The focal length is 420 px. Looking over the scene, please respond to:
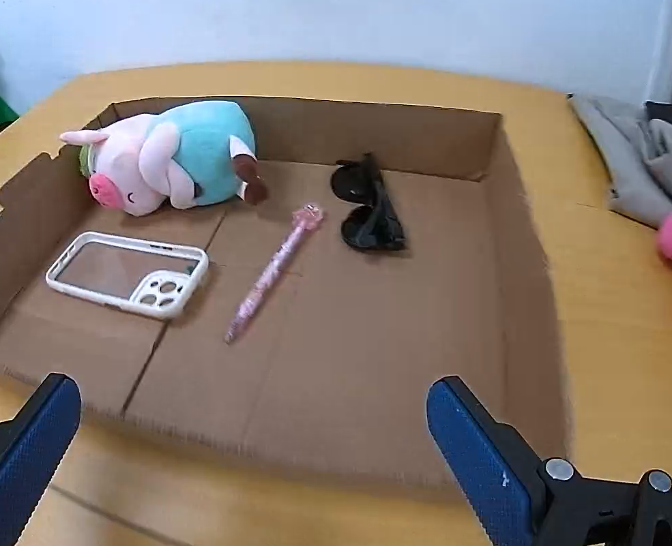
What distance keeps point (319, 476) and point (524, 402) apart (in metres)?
0.138

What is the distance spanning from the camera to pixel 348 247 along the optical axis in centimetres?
36.6

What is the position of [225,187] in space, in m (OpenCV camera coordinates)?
(-0.101, -0.079, 0.372)

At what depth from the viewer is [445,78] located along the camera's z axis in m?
0.686

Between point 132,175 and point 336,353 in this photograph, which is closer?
point 336,353

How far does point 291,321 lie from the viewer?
31.2 cm

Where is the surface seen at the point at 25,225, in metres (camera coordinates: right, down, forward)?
(-0.293, -0.043, 0.316)

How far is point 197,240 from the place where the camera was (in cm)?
36.9

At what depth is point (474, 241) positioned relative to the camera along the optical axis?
0.377 metres

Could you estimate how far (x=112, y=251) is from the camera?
35.5 cm

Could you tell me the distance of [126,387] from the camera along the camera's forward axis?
0.863 ft

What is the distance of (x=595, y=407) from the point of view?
10.41 inches

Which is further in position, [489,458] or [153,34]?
[153,34]

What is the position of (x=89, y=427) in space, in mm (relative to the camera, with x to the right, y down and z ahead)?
(-167, 112, 240)

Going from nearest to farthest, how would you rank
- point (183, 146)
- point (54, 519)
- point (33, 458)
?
1. point (33, 458)
2. point (54, 519)
3. point (183, 146)

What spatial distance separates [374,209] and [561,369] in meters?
0.224

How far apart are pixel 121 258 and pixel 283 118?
22.1 cm

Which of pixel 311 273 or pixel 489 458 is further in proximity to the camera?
pixel 311 273

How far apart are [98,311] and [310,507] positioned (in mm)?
230

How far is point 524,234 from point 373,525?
0.223 m

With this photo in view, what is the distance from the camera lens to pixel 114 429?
0.751 ft

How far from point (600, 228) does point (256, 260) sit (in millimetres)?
378

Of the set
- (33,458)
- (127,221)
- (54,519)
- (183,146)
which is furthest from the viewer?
(127,221)
